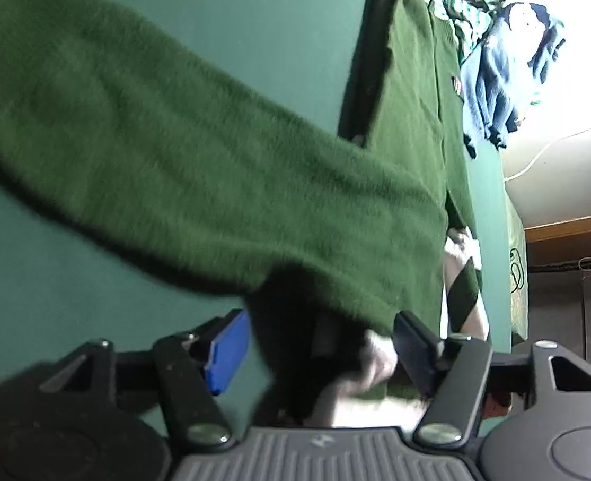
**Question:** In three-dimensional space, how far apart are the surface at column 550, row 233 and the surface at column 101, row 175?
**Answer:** The distance is about 171.5 centimeters.

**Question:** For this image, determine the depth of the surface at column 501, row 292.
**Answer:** Depth: 52.8 centimeters.

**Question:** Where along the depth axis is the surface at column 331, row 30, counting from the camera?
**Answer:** About 27.1 centimeters from the camera.

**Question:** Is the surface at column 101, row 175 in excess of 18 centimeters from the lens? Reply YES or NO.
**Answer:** NO.

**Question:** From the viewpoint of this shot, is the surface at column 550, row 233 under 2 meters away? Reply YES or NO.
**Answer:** YES.

